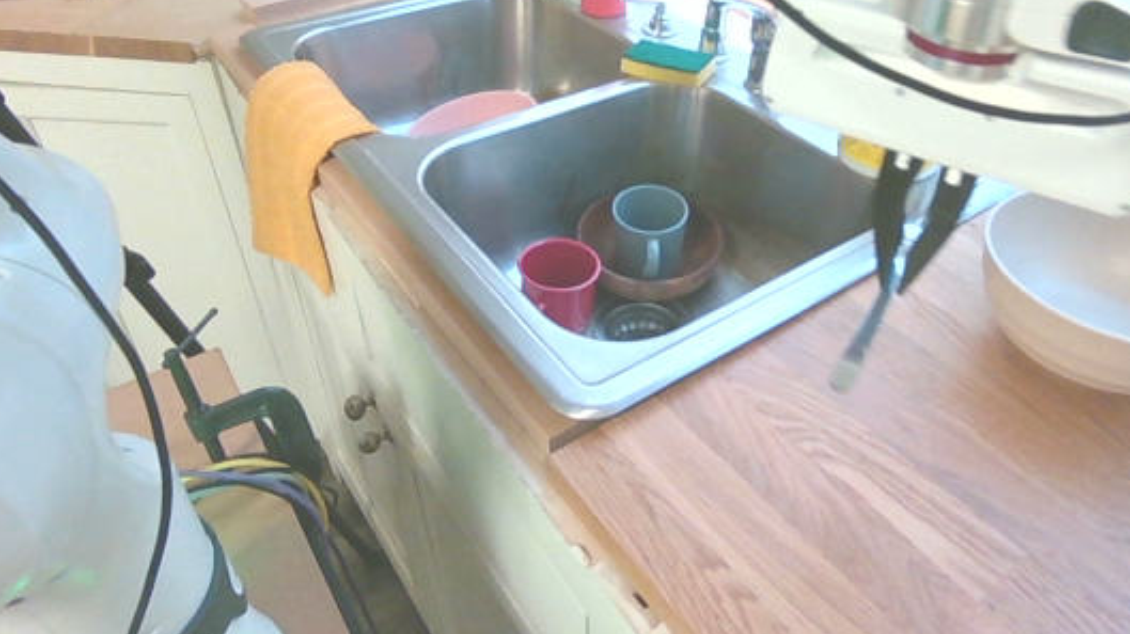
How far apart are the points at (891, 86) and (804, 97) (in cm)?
5.1
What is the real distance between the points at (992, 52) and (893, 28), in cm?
5.0
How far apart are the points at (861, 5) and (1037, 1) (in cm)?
8.9
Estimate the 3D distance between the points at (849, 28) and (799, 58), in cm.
3.4
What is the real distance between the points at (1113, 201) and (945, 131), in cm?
8.3
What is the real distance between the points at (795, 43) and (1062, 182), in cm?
15.1
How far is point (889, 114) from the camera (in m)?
0.45
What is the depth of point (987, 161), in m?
0.43
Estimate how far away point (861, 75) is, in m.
0.45
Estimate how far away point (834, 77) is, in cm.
46.0
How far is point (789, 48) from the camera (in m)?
0.47
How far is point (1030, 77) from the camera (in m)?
0.40
